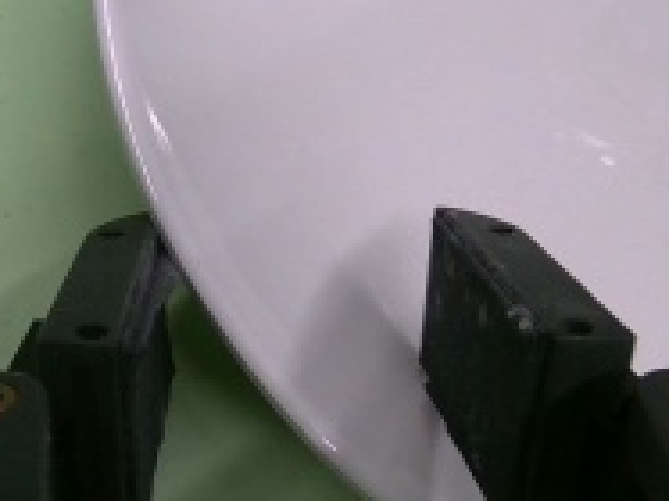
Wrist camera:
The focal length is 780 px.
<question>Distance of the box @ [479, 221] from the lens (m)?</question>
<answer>Not in this picture.</answer>
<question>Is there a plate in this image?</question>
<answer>Yes.</answer>
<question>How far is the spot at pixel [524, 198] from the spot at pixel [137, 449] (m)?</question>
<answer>0.081 m.</answer>
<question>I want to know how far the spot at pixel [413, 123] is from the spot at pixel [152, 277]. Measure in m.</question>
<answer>0.058 m.</answer>
